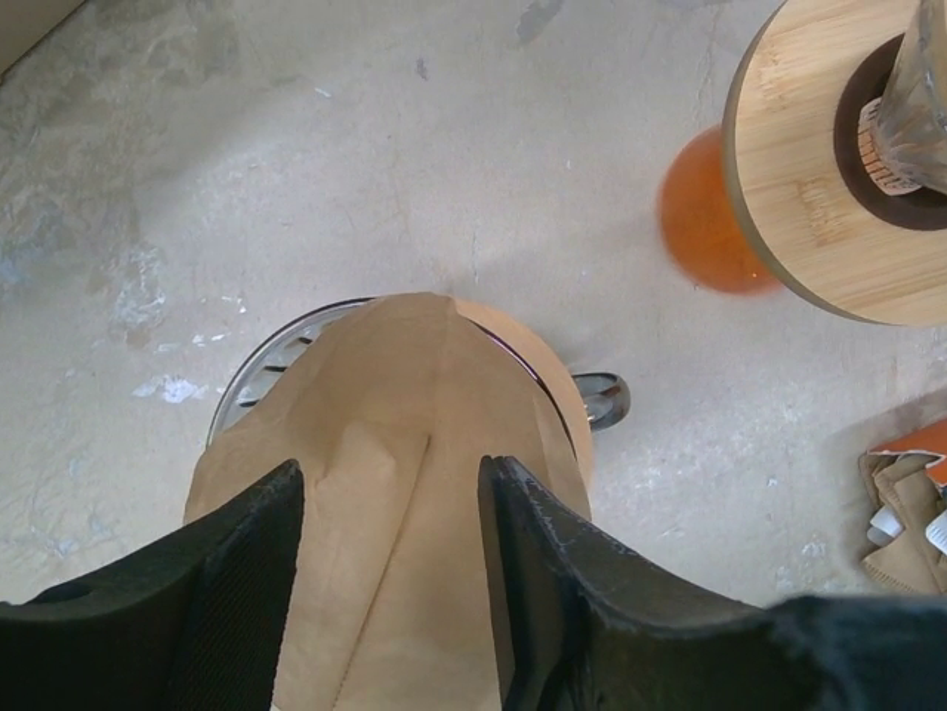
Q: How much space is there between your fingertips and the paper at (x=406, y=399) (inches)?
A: 0.6 in
